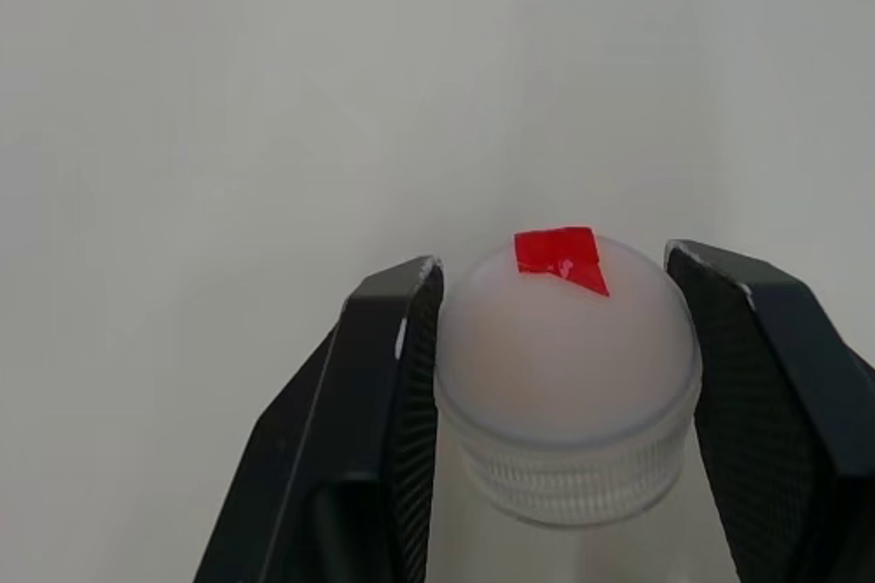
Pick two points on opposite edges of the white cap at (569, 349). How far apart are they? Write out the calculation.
True span ≈ 3.7 cm
Endpoints: (555, 526), (580, 229)
Span in pixels = √((580 − 555)² + (526 − 229)²) = 298 px
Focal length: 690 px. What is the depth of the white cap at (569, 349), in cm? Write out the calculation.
Distance from the camera = focal length × true span / span in pixels = 690 × 3.7 / 298 = 8.6 cm
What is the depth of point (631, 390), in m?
0.078
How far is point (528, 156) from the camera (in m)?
0.160
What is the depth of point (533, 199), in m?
0.153
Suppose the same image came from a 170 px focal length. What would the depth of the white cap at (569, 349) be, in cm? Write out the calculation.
Distance from the camera = focal length × true span / span in pixels = 170 × 3.7 / 298 = 2.1 cm
